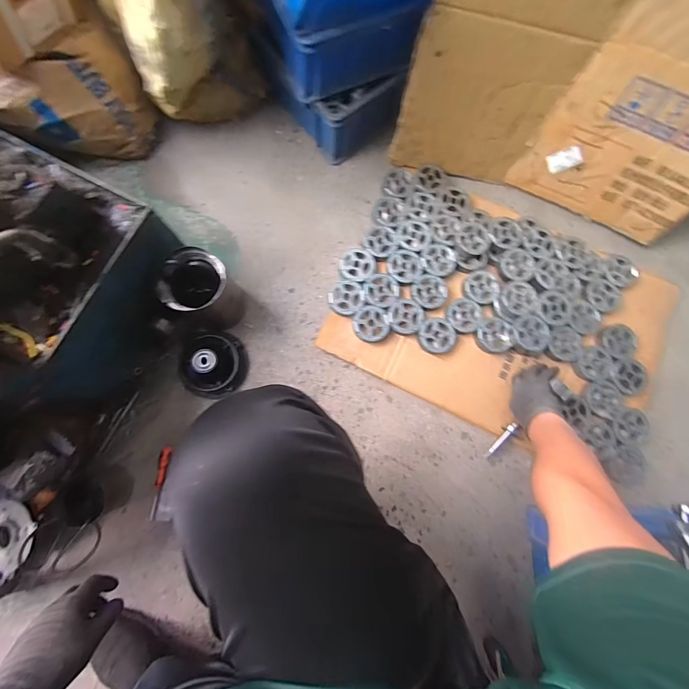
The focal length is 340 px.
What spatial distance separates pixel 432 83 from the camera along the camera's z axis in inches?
27.34

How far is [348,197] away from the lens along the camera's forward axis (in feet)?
2.787

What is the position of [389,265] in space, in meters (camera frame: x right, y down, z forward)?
(0.101, -0.178, 0.771)

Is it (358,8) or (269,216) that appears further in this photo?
(269,216)

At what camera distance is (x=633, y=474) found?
715 millimetres

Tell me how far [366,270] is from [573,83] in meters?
0.542

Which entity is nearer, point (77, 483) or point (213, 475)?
point (213, 475)

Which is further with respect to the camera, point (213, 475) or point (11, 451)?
point (11, 451)

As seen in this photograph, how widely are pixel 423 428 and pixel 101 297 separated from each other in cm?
65.3

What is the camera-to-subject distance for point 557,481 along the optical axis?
0.401m

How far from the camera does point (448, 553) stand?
715 mm

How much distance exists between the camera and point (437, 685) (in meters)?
0.303

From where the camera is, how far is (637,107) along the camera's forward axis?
67.4 centimetres

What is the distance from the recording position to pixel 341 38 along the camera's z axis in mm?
600

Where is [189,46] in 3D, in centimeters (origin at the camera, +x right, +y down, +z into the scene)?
(-26.8, -51.6, 59.2)

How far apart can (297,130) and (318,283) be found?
0.409 metres

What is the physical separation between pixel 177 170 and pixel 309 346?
1.783 feet

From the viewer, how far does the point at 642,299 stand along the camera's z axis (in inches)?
31.46

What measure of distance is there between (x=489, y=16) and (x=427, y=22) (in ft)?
0.348

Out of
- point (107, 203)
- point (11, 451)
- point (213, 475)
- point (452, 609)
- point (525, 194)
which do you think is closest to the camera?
point (213, 475)

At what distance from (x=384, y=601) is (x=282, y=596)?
0.100 m

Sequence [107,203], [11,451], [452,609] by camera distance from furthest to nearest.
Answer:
1. [11,451]
2. [107,203]
3. [452,609]

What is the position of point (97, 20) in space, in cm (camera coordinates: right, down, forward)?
(-48.5, -63.6, 67.1)
